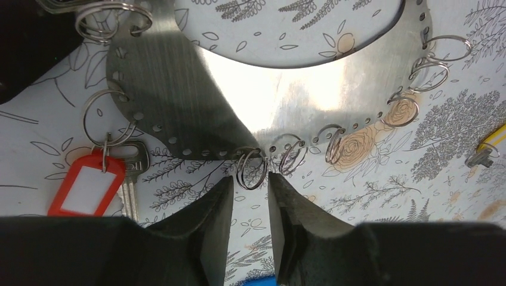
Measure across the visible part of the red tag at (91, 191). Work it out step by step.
Actual size ~ 2.3 cm
Edges: (65, 178), (111, 201)
Size in the image = sqrt((111 - 65)**2 + (201 - 178)**2) = 51 px
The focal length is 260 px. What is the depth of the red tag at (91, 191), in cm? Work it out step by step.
Distance = focal length * actual size / size in the image = 260 * 2.3 / 51 = 11.7 cm
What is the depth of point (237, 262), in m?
0.197
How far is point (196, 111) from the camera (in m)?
0.122
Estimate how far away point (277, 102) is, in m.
0.136
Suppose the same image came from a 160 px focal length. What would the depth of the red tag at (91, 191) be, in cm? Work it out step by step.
Distance = focal length * actual size / size in the image = 160 * 2.3 / 51 = 7.2 cm
